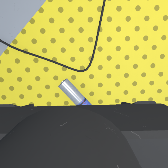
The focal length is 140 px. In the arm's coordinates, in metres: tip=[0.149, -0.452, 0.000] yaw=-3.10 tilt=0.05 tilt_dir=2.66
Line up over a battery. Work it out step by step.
Battery: at (73, 93)
Going straight down, the gripper lands at: (77, 96)
Offset right in the image ≈ -0.006 m
Offset up in the image ≈ 0.005 m
Image right, in the arm's axes = (cos(yaw), sin(yaw)) = (cos(-3.10), sin(-3.10)) = (-0.999, -0.042)
Image up, in the arm's axes = (-sin(yaw), cos(yaw)) = (0.042, -0.999)
Move = offset right × image right + offset up × image up = -0.006 × (-0.999, -0.042) + 0.005 × (0.042, -0.999) = (0.006, -0.005) m
Target = tip + move = (0.149, -0.452) + (0.006, -0.005) = (0.155, -0.457) m
Distance to move = √(0.006² + (-0.005)²) = 0.008 m
Lined up before moving (within 0.02 m)? 0.008 < 0.02, so yes
